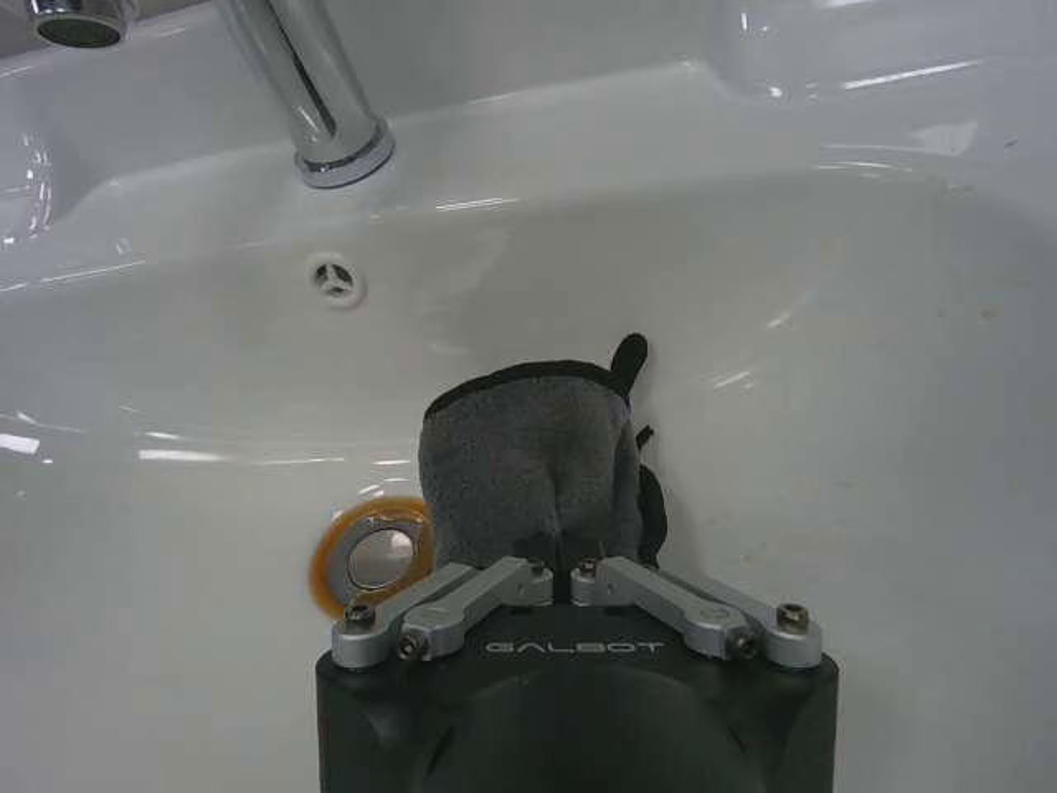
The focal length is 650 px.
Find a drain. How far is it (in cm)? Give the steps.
Position in the image: (336, 280)
Endpoints: (312, 256), (357, 301)
Size in pixels = √((357 - 312)² + (301 - 256)²) = 64 px
Real size ≈ 2.9 cm
Depth = focal length × real size / size in pixels = 650 × 2.9 / 64 = 29.5 cm
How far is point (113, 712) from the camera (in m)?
0.294
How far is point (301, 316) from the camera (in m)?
0.316
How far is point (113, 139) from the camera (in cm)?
36.5
